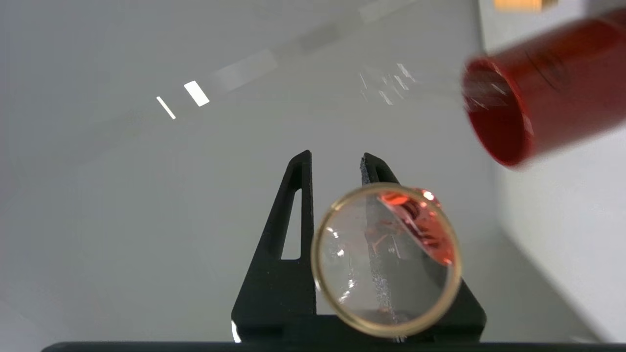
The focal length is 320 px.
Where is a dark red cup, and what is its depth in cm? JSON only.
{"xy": [544, 89], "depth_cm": 18.1}
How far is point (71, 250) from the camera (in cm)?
47.2
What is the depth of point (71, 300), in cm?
52.2
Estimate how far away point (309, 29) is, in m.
0.348
